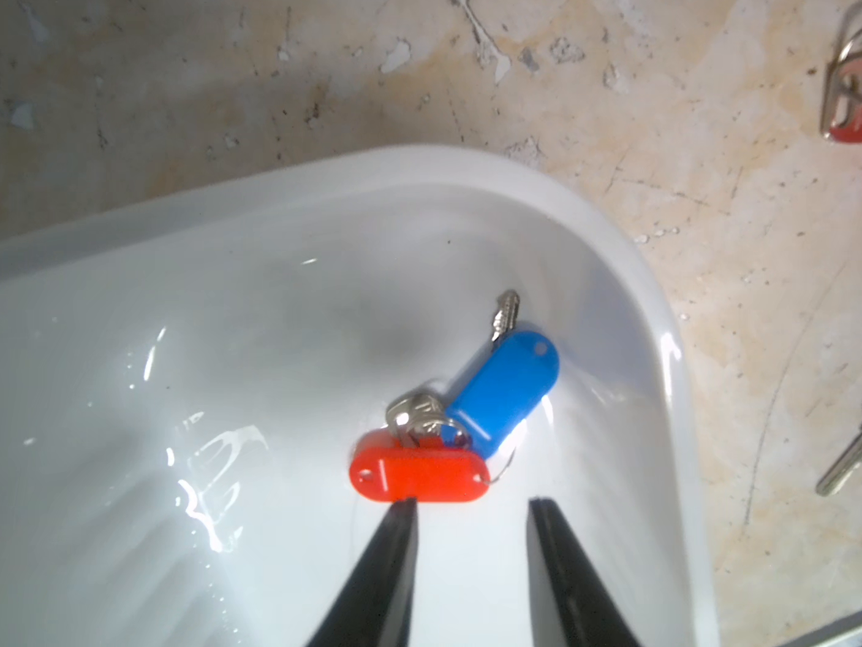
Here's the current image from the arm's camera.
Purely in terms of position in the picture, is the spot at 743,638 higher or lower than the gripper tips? lower
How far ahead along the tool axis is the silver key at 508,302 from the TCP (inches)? 2.3 inches
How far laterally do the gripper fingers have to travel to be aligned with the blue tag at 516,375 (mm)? 10 millimeters to the right
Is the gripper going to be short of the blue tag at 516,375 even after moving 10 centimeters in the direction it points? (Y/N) N
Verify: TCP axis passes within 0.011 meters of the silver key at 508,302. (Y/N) N
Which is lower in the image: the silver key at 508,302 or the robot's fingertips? the robot's fingertips
